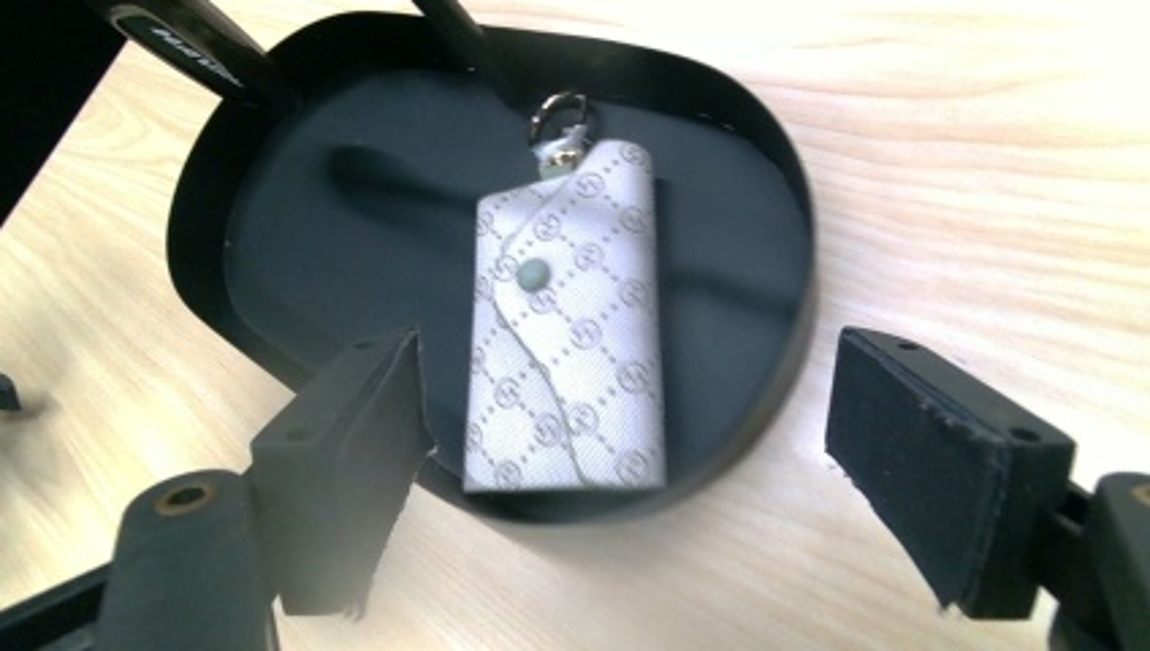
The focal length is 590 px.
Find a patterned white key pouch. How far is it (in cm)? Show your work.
Location: (570, 318)
Edges: (564, 174), (564, 489)
Apparent size = 489 − 174 = 315 px
Real size ≈ 9.6 cm
Depth = focal length × real size ÷ apparent size = 590 × 9.6 ÷ 315 = 18.0 cm
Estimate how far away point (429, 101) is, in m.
0.269
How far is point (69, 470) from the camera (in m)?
0.294
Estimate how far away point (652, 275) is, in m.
0.174
